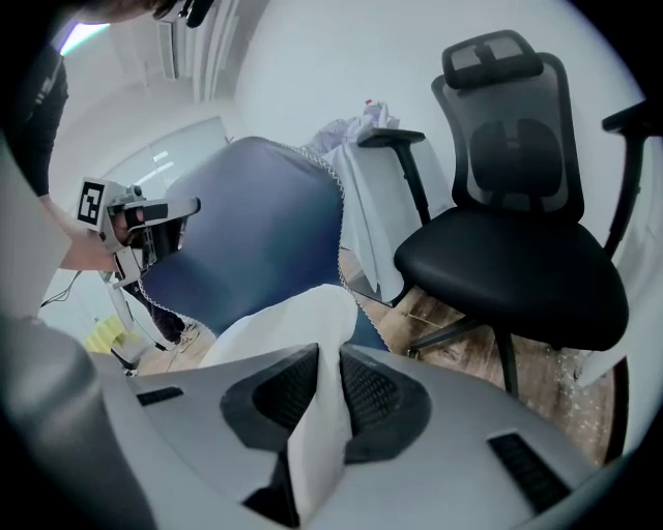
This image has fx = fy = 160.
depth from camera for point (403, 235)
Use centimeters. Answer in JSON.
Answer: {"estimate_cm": 49.4}
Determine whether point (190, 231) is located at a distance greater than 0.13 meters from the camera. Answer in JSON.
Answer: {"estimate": true}
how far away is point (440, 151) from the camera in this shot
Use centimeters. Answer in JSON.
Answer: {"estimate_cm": 51.8}
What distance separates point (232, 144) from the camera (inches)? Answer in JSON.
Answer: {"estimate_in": 9.5}
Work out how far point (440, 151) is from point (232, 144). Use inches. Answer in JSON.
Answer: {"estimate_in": 31.2}
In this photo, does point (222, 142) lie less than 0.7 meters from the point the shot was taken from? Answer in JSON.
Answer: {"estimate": false}
